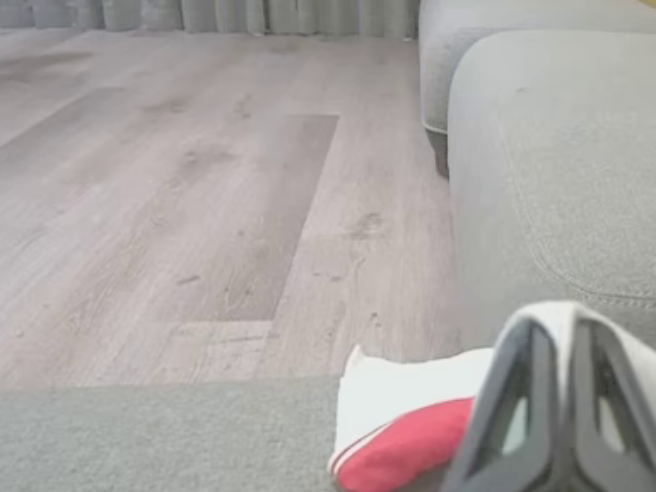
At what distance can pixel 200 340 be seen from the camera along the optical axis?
3.928 ft

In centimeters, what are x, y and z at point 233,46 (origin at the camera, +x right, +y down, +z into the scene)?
(-32.3, -72.2, 326.1)

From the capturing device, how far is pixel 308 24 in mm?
3524

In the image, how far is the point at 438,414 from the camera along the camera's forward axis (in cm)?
29.3

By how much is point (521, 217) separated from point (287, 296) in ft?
2.229

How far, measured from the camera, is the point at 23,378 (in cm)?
112.9

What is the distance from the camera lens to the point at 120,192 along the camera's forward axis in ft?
5.836

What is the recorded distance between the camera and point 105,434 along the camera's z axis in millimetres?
362

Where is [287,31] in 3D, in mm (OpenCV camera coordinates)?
(-143, -860, 3548)

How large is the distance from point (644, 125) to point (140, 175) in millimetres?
1265

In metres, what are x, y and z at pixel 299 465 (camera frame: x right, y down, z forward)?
(-0.010, 0.081, 0.317)

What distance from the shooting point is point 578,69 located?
3.514 feet

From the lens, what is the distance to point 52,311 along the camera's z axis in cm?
130.3

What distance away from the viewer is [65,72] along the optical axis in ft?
9.282

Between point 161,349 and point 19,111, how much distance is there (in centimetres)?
140.3
